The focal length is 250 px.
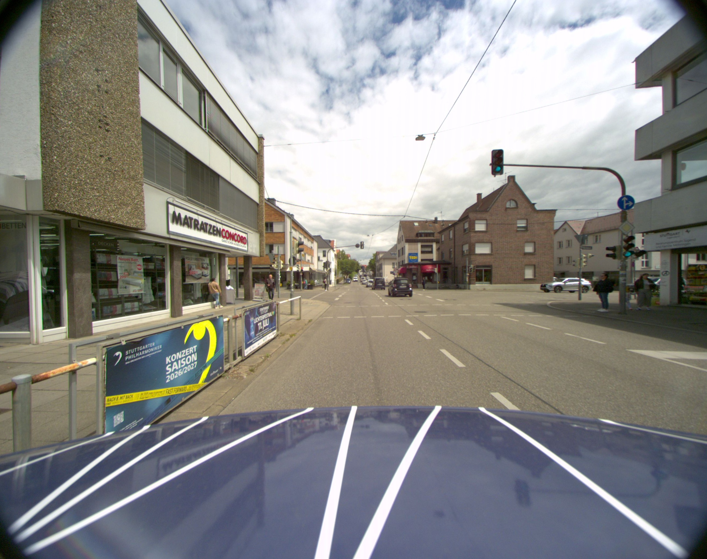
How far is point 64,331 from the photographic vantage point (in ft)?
19.5

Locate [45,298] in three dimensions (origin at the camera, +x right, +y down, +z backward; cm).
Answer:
(-739, 38, -592)

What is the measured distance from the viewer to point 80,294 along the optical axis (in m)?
6.17

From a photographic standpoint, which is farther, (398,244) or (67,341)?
(398,244)

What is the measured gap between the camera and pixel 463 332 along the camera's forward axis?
7491mm

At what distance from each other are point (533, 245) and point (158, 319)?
3799 cm

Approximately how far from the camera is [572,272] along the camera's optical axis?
127 feet

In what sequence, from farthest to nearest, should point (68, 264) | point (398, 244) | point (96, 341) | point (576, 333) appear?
1. point (398, 244)
2. point (576, 333)
3. point (96, 341)
4. point (68, 264)

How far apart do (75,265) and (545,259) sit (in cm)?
4026

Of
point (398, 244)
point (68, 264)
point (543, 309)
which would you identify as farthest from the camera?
point (398, 244)

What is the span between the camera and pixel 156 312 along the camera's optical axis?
962cm

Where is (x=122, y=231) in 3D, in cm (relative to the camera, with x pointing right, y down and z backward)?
(-626, -137, -670)

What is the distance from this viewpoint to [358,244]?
3382 centimetres

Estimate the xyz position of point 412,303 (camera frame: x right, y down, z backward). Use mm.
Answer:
(3678, 1377, -15803)

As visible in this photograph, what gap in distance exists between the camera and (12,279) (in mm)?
5410

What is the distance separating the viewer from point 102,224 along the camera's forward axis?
20.1 feet

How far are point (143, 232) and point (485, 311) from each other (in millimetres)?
13973

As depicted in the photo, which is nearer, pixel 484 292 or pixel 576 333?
pixel 576 333

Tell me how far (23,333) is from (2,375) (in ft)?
6.14

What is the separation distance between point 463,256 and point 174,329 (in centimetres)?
3391

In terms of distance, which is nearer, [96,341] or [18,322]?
[18,322]

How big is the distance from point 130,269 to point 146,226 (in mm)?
1484

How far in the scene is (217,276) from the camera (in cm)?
1241
